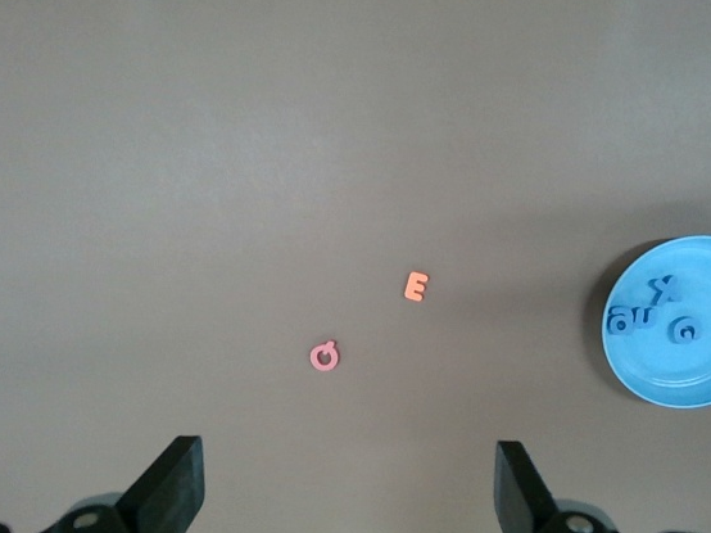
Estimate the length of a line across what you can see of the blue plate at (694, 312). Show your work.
Actual span ≈ 19.6 cm
Edge pixels: (693, 236), (693, 406)
Apparent span = 406 - 236 = 170 px
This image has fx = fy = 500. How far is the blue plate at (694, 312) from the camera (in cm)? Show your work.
Depth = focal length * actual span / apparent span = 500 * 19.6 / 170 = 57.6 cm
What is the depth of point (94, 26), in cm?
54.6
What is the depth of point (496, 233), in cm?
56.7
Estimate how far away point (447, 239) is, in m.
0.57
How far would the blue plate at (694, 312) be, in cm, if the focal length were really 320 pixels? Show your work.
Depth = focal length * actual span / apparent span = 320 * 19.6 / 170 = 36.9 cm
